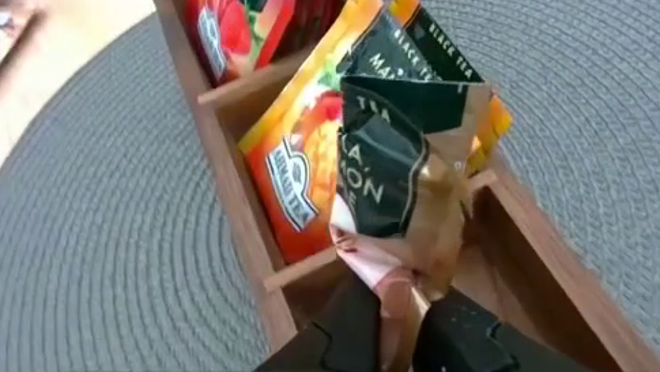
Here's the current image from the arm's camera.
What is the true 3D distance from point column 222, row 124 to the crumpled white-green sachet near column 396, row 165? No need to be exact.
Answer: 9 cm.
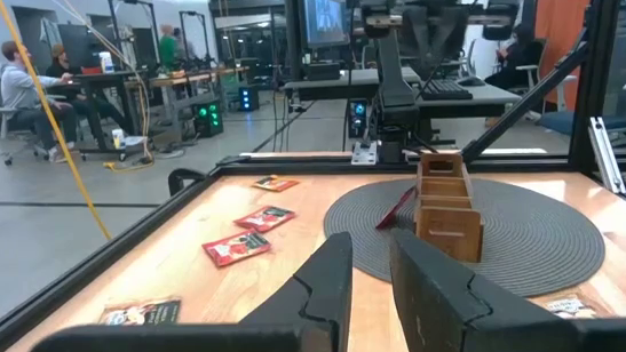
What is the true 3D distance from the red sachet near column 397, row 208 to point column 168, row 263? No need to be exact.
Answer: 32 cm.
